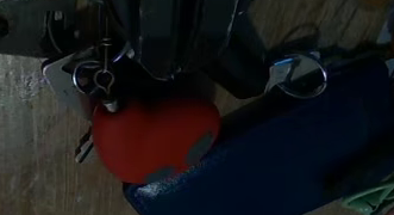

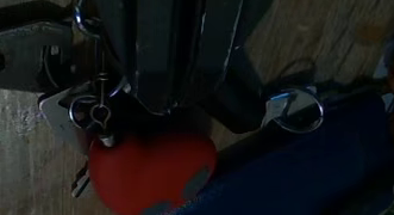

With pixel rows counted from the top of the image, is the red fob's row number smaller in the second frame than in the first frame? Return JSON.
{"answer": "no"}
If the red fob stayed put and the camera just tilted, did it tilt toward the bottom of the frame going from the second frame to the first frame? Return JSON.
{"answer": "yes"}
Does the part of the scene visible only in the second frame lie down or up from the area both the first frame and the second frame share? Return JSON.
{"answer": "up"}
